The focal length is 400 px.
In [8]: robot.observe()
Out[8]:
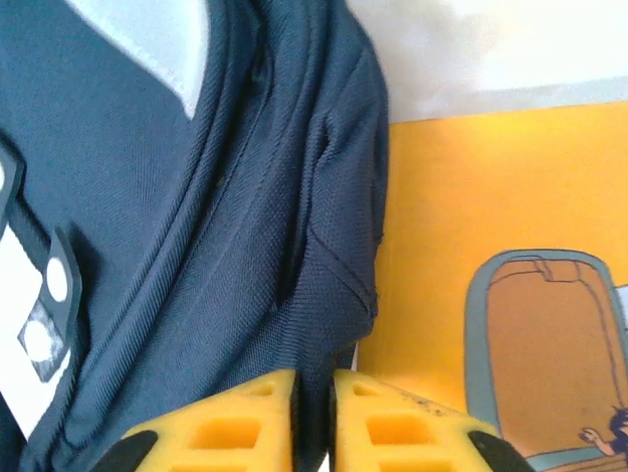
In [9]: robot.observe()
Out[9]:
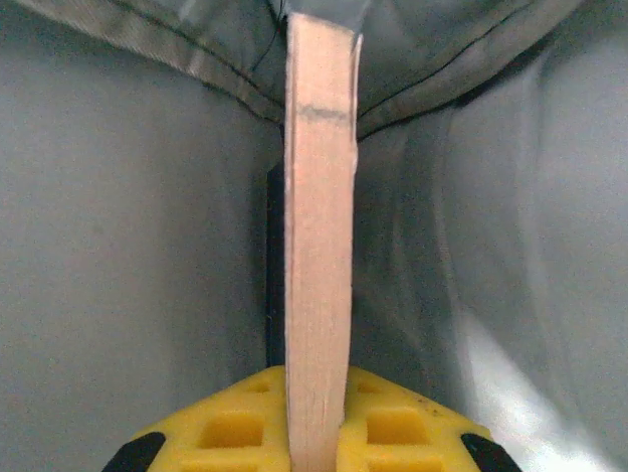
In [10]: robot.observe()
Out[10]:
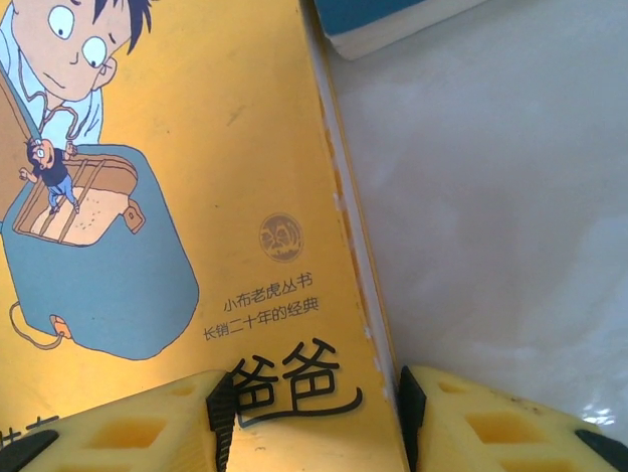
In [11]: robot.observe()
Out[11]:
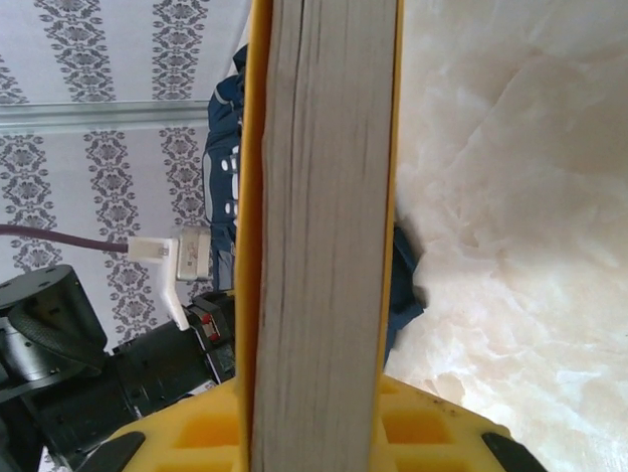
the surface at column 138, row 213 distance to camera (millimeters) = 745
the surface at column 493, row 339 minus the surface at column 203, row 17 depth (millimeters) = -331
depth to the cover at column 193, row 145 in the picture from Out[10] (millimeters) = 82
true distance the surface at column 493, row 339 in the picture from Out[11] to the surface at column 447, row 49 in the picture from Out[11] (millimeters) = 162
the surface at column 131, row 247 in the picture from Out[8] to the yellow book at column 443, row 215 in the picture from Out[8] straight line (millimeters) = 95
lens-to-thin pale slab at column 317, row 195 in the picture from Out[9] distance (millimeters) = 57
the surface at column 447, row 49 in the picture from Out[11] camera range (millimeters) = 216
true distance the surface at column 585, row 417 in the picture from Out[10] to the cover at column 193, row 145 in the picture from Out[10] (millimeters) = 99
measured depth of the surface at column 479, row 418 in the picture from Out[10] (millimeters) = 70
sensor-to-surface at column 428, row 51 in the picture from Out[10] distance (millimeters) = 80
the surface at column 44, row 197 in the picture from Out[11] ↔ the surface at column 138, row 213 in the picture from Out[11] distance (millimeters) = 154
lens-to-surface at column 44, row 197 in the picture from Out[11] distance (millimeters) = 688
